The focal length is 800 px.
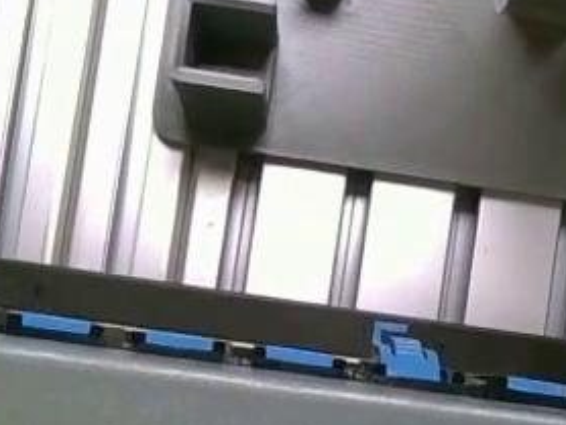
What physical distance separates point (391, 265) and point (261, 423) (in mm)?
184

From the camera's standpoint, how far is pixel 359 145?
286mm

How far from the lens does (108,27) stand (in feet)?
0.977

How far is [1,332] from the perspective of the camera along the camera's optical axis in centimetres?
12.8

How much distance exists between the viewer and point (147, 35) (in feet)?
0.976

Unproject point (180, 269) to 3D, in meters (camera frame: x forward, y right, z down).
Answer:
(0.284, -0.036, 0.020)

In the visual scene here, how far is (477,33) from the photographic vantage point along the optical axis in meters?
0.291

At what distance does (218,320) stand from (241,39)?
0.093 m

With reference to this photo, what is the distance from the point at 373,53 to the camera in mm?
290

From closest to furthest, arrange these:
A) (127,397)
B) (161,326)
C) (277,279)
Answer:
(127,397) < (161,326) < (277,279)

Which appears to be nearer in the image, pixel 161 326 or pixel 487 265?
pixel 161 326

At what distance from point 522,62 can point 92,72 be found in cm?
15.2

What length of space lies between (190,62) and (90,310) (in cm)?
8.6

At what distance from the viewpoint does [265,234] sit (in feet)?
0.941

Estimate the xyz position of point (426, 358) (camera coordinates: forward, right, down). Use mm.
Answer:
(142, 26, 26)

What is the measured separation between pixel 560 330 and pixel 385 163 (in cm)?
8.8

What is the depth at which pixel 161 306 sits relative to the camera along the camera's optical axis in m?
0.265

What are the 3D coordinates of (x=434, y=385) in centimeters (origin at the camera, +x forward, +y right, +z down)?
(13.2, 2.6, 2.9)

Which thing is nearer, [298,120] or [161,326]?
[161,326]

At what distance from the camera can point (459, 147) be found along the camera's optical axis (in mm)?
287

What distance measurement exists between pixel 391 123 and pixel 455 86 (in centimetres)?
2.6

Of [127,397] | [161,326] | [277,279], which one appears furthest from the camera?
[277,279]
